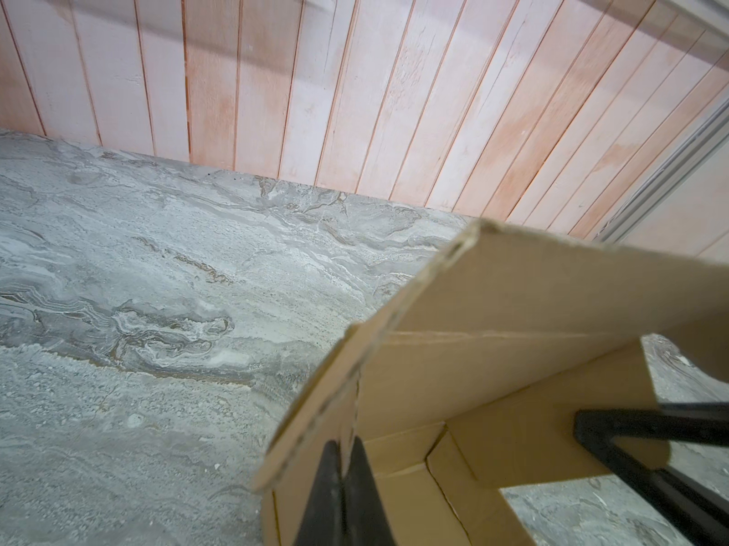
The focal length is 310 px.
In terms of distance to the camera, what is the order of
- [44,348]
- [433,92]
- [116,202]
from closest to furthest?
[44,348]
[116,202]
[433,92]

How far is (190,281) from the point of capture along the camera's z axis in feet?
1.043

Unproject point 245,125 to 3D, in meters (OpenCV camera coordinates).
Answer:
(-0.183, -0.210, 0.462)

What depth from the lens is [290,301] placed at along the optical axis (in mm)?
346

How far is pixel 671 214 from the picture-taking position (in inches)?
27.03

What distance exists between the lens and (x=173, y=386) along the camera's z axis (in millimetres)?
242

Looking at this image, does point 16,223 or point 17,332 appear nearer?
point 17,332

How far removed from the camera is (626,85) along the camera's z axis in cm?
56.5

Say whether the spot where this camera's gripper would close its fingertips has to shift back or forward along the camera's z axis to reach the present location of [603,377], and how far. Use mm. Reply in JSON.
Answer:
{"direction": "forward", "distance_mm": 71}

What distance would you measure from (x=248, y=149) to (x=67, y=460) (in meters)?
0.423

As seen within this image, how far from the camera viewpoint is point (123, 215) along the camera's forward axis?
0.350 meters

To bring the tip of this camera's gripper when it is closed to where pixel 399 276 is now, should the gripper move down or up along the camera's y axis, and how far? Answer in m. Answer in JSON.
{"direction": "up", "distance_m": 0.048}

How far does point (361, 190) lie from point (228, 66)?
270 millimetres

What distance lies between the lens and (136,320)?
27.0 cm

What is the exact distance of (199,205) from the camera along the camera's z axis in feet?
1.330

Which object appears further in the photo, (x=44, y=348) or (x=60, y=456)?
(x=44, y=348)

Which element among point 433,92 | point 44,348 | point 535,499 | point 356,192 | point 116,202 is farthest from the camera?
point 356,192

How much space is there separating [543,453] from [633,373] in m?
0.065

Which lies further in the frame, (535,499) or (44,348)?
(535,499)

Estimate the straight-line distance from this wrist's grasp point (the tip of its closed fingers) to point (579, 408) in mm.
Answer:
145

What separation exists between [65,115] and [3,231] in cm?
20.6

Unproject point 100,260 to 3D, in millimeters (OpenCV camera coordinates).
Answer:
(-275, -12, 299)

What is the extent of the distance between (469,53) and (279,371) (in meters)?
0.496

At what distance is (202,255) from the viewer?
0.348 metres

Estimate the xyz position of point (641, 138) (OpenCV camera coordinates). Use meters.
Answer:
(0.530, -0.242, 0.640)

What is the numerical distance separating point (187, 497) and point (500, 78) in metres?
0.628

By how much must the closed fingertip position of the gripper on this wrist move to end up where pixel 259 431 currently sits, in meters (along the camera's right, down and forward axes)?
(-0.079, 0.068, 0.151)
